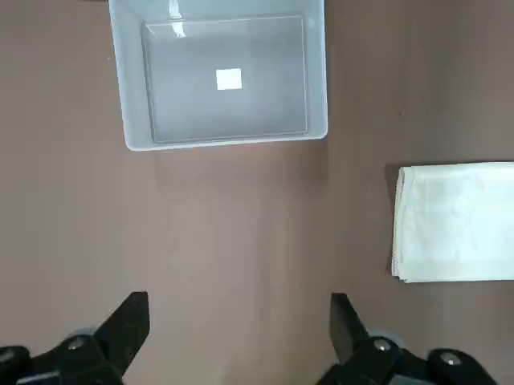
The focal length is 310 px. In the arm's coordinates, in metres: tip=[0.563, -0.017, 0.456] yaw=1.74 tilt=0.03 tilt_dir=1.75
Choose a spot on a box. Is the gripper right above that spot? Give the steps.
Box: pixel (218, 142)
Where the gripper would land: (250, 193)
Error right in the picture ≈ -0.049 m
Error up in the picture ≈ 0.094 m
Picture right, in the arm's axes = (cos(yaw), sin(yaw)) = (cos(1.74), sin(1.74)) = (-0.168, 0.986)
Picture up, in the arm's axes = (-sin(yaw), cos(yaw)) = (-0.986, -0.168)
Move = error right × picture right + error up × picture up = -0.049 × (-0.168, 0.986) + 0.094 × (-0.986, -0.168) = (-0.084, -0.064) m
Goal = tip + move = (0.563, -0.017) + (-0.084, -0.064) = (0.479, -0.081) m
Distance to move = √((-0.084)² + (-0.064)²) = 0.106 m
Lined up (within 0.02 m)? 0.106 ≥ 0.02, so no
